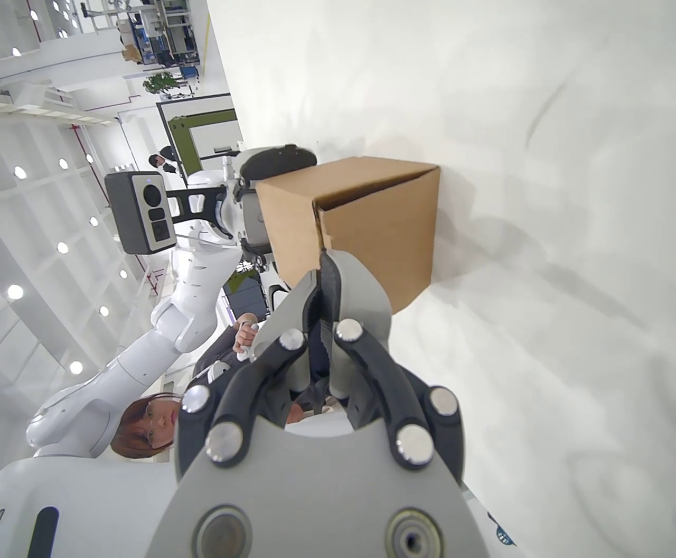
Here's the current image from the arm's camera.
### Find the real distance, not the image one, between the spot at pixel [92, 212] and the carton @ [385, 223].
300 in

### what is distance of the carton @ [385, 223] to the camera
5 in

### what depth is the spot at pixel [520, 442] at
6 in

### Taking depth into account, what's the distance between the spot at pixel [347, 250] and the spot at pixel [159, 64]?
246 in

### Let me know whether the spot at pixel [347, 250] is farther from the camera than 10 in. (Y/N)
N

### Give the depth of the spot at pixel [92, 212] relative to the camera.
213 in

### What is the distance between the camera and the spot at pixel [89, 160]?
218 in

